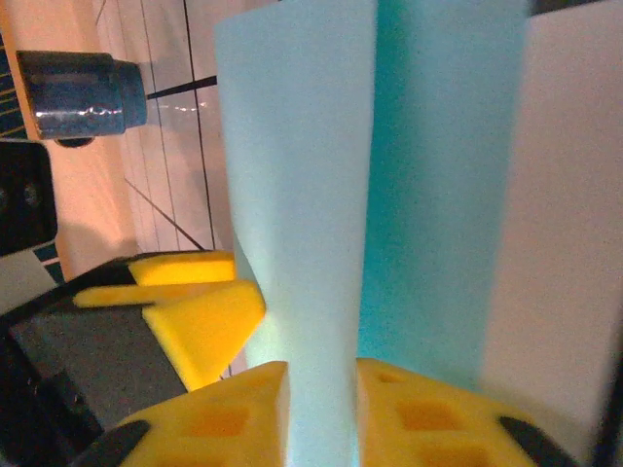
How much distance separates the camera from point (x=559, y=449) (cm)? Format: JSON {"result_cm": 5.5}
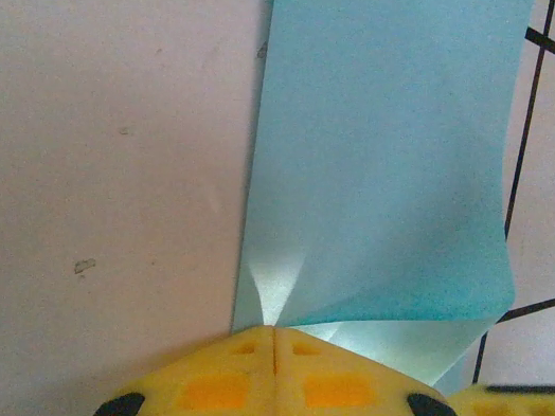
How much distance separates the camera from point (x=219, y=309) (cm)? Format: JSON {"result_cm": 8.6}
